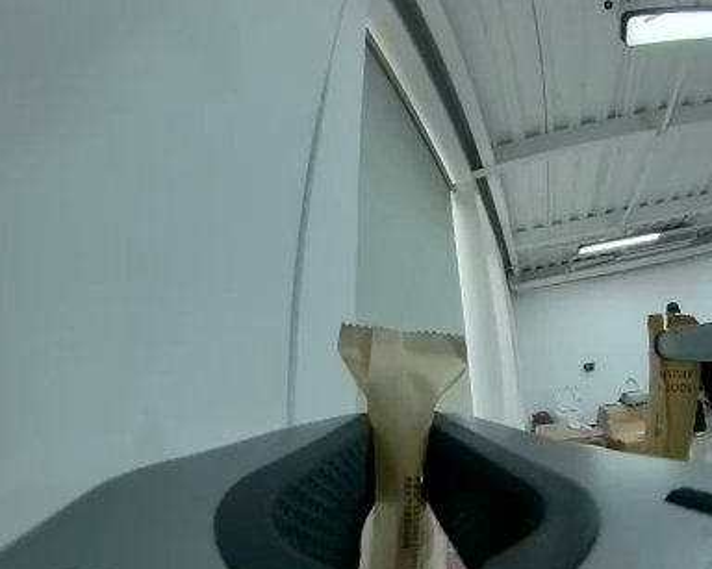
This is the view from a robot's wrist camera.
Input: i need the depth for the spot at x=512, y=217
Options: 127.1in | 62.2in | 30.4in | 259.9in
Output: 127.1in
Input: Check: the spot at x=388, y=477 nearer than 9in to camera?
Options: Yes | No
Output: Yes
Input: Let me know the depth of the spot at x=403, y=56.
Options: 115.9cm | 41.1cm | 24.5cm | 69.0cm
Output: 115.9cm
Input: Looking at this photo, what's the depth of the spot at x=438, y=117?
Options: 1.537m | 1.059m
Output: 1.537m
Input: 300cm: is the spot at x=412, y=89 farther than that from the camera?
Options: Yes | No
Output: No
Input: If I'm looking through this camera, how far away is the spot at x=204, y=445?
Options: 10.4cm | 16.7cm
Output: 16.7cm
